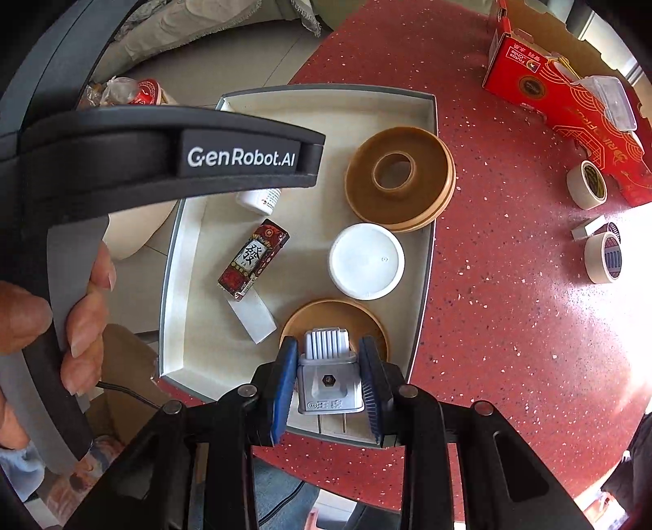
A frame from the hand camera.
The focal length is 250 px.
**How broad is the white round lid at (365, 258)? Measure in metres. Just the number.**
0.038

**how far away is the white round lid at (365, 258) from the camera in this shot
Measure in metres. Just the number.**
0.125

